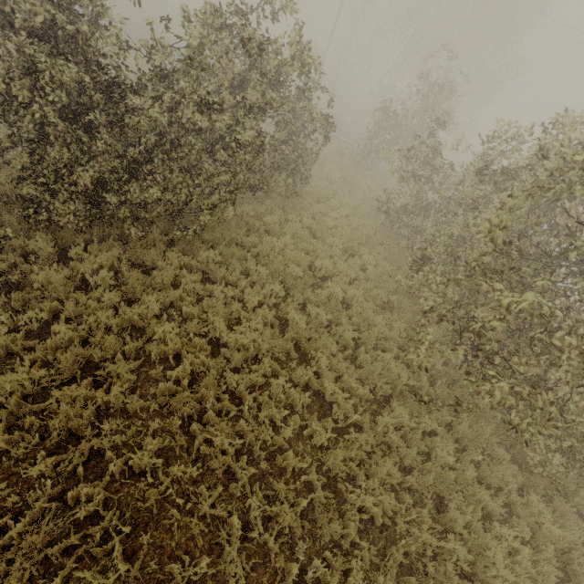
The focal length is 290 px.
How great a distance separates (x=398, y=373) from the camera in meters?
6.88

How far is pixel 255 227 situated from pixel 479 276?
6197 mm

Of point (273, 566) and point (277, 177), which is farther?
point (277, 177)

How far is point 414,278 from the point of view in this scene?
8.35 metres

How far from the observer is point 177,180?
682 centimetres

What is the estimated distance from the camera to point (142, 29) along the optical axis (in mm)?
24688

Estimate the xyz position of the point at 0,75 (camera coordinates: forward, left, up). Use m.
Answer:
(5.10, 5.09, 3.78)

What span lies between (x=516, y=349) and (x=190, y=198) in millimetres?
7498

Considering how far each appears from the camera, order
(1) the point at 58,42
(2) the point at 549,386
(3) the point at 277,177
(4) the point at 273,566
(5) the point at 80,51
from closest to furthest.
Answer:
(4) the point at 273,566
(2) the point at 549,386
(1) the point at 58,42
(5) the point at 80,51
(3) the point at 277,177

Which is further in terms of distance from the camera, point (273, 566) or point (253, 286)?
point (253, 286)

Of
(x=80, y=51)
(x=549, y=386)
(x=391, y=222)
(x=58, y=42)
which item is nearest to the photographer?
(x=549, y=386)

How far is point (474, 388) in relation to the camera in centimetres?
519

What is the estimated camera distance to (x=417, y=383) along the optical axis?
22.6ft

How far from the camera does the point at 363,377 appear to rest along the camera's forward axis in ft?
22.0

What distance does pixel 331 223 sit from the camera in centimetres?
1079

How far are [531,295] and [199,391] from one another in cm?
568

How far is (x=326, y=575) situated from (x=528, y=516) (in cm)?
428

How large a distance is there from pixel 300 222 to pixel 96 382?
817cm

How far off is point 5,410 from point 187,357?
2.56 metres

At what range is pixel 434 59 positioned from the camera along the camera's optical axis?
2473cm

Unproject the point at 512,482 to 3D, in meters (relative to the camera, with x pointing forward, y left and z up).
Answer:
(5.83, -4.40, -3.80)

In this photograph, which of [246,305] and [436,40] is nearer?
[246,305]
